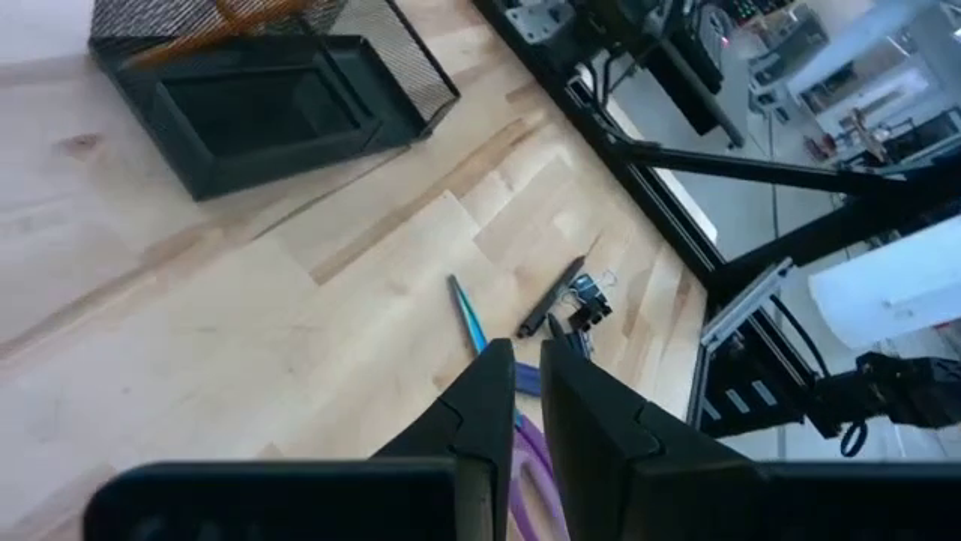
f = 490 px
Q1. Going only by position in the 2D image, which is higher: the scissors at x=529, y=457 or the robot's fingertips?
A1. The robot's fingertips.

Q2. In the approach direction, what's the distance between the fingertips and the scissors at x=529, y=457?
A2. About 6.3 inches.

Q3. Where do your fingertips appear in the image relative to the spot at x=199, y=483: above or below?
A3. Above.

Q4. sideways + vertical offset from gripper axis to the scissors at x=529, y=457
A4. 0.7 inches right / 6.5 inches down.

